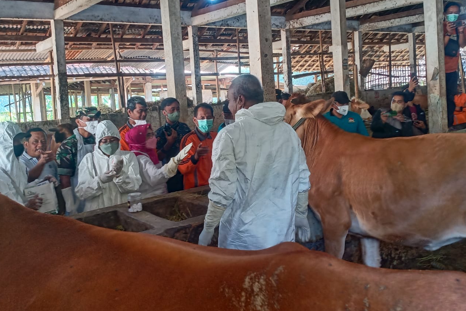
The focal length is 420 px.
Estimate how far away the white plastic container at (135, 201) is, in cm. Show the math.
Edges: (134, 192), (134, 212)
Actual size ≈ 18.4 cm
Size in pixels = 212 − 192 = 20 px
Distance = focal length × actual size / size in pixels = 420 × 18.4 / 20 = 386.4 cm
